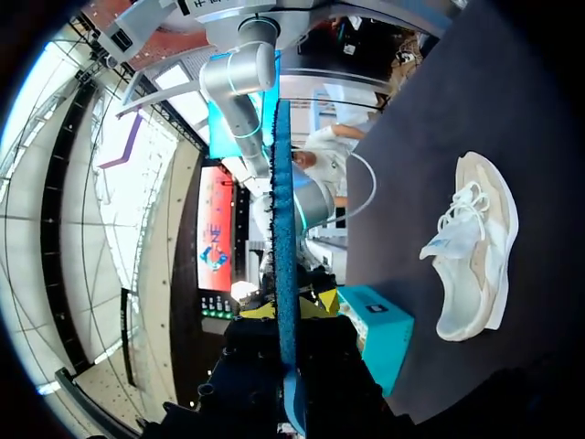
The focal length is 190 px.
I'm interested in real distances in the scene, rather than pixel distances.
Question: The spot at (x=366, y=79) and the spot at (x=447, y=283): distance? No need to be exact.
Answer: 203 centimeters

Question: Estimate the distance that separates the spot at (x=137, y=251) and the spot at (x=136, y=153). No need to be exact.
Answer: 256 centimeters

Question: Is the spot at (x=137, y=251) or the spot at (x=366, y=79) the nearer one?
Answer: the spot at (x=366, y=79)

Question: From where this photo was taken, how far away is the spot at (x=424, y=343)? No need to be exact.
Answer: 31 centimeters

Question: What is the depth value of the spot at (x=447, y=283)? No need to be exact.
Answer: 21 centimeters

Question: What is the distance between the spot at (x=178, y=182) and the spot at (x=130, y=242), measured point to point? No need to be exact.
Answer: 239 centimeters

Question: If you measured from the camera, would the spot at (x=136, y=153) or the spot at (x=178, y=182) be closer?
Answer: the spot at (x=136, y=153)

